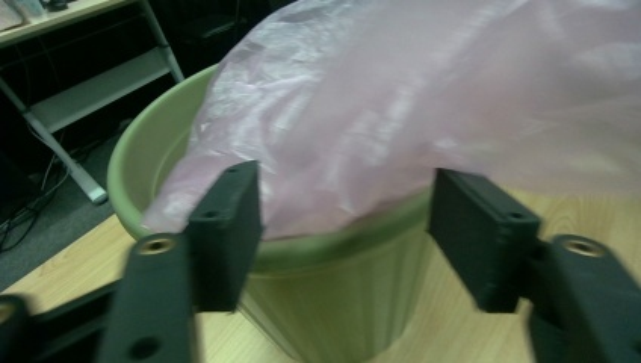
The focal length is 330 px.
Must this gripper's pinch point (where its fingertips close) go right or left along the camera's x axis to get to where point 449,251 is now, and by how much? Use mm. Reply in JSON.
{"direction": "right", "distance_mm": 28}

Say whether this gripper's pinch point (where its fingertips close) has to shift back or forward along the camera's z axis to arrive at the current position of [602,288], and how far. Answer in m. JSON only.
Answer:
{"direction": "back", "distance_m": 0.056}

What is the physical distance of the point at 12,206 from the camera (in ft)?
4.857

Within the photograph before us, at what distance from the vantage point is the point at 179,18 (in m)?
1.983

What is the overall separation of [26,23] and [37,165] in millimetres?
789

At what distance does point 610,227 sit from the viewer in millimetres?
323

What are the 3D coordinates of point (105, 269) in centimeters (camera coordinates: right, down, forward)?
(-25.3, 10.4, 38.3)

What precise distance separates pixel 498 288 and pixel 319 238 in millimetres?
69

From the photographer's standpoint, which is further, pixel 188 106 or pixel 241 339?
pixel 241 339

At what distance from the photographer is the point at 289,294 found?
158mm

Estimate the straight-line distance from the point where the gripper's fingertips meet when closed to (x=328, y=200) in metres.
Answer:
0.015

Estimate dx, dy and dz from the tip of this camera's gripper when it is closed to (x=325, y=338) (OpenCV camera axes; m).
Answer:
(-0.006, 0.090, 0.090)

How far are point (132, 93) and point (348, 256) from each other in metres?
2.187

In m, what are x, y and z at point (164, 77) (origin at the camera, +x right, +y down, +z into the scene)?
(-0.967, -0.641, 2.017)

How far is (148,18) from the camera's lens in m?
1.703

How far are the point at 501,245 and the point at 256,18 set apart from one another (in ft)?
7.024

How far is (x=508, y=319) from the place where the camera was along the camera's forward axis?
27.5cm

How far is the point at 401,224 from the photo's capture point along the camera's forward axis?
135 millimetres

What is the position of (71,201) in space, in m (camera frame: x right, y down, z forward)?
(-1.173, 0.096, 1.535)

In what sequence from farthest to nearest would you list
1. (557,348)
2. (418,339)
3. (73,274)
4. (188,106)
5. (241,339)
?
(73,274)
(241,339)
(418,339)
(188,106)
(557,348)

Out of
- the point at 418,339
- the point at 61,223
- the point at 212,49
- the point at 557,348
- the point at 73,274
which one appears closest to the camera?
the point at 557,348

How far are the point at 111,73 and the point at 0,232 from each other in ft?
2.900

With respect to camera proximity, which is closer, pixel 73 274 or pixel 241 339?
pixel 241 339

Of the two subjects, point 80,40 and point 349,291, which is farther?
point 80,40

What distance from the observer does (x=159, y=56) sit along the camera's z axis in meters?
1.859

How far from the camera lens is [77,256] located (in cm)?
40.6

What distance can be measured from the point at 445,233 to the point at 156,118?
0.685 feet
